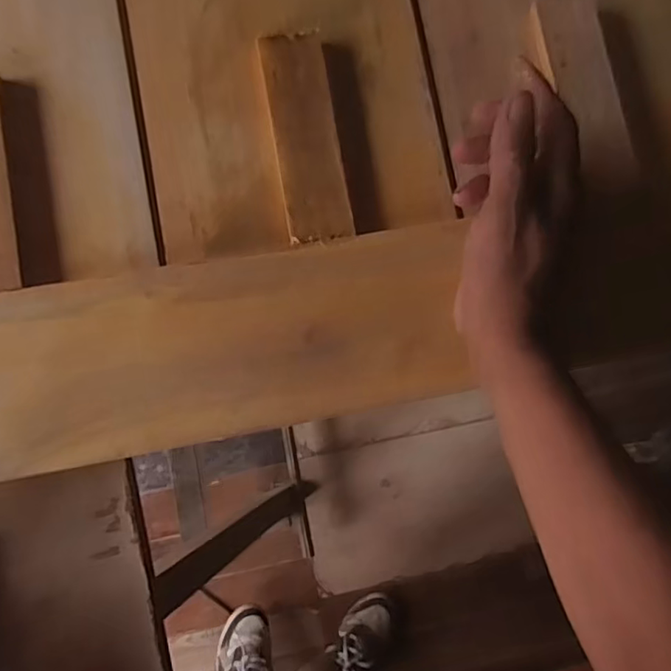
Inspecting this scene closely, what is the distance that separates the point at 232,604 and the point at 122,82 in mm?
1062

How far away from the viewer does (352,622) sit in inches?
46.69

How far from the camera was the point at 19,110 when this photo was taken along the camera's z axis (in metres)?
0.407

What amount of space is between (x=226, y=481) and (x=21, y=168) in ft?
3.095

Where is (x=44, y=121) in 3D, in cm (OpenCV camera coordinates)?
(-19.6, -14.3, 41.1)

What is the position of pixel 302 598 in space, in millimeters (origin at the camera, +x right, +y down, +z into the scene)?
(-69, 564, 1216)

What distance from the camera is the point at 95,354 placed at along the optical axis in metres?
0.370

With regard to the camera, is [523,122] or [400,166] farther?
[400,166]

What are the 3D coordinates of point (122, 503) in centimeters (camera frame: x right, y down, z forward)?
(-14.6, 11.6, 40.0)

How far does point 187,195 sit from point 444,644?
1.071 m

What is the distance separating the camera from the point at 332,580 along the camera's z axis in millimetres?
1238

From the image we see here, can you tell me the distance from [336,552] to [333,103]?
105.0cm

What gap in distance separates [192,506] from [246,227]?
816mm

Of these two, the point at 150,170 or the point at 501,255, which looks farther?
the point at 150,170

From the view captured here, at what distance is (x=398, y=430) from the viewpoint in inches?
50.78

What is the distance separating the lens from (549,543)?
0.331m

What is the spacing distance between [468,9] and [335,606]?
3.745ft

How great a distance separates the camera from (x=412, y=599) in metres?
1.209

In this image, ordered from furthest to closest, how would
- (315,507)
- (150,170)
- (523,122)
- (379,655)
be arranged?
(315,507) > (379,655) > (150,170) > (523,122)

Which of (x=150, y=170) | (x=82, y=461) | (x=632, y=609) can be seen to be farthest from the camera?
(x=150, y=170)

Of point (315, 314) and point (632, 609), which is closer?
point (632, 609)

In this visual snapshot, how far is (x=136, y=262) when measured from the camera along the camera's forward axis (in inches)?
15.63

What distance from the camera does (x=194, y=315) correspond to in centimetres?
37.9
